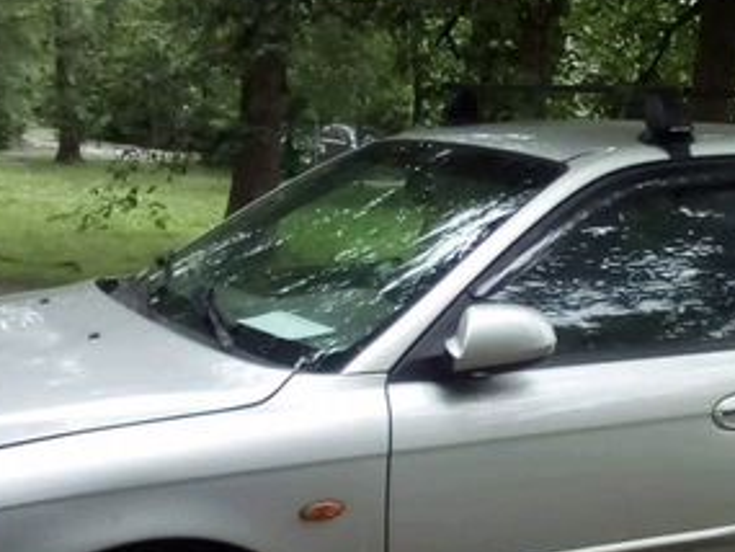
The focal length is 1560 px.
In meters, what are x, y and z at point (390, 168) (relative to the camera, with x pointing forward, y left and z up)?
(4.52, -0.07, 0.31)

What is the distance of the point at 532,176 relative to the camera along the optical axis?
405 cm

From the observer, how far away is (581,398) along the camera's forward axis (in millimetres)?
3684

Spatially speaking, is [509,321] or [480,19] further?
[480,19]

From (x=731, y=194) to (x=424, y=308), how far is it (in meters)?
1.06

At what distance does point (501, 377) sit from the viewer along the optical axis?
361cm

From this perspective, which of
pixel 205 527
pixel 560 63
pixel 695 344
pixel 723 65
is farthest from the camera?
pixel 560 63

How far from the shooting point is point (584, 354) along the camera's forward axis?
12.4ft

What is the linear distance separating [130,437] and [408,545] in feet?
2.25

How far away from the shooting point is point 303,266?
4.13m

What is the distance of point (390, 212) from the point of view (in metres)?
4.21

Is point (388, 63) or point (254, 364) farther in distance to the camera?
point (388, 63)

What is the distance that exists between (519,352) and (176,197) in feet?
69.1

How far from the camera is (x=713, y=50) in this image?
7826mm

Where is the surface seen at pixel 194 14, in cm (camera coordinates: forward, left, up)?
(785, 87, 131)

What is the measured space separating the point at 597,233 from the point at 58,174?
28343mm

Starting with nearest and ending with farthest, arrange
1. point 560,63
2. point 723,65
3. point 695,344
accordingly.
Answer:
point 695,344 → point 723,65 → point 560,63

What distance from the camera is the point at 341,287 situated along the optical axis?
3902 millimetres

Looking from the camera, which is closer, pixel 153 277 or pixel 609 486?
pixel 609 486

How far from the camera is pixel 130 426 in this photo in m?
3.27

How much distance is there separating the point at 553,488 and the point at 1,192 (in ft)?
70.7

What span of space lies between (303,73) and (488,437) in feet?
18.3

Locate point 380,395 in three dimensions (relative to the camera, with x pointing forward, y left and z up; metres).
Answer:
(3.49, -0.03, -0.27)
